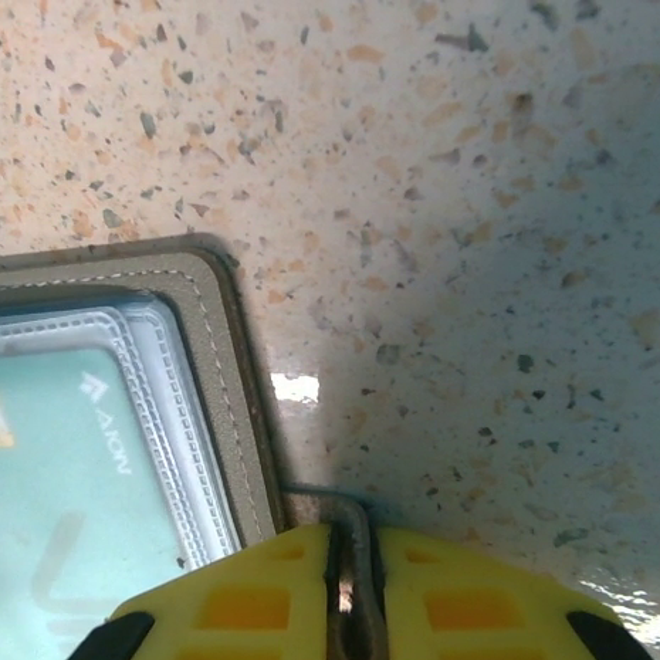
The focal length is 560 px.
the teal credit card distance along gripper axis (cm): 0.9
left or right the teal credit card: left
